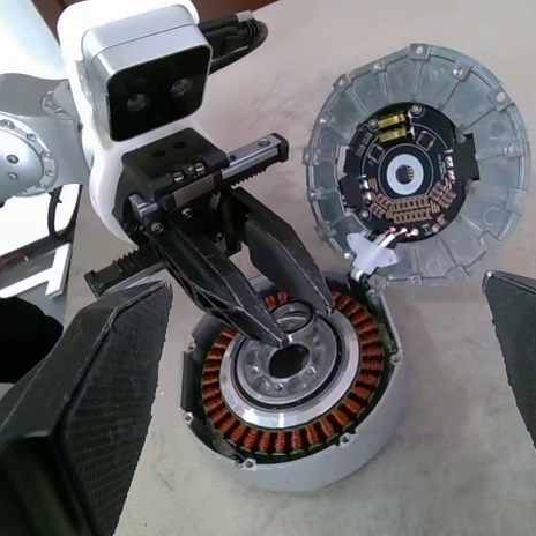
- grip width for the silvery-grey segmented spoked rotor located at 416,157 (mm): 84
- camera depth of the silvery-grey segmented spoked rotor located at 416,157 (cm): 17.3
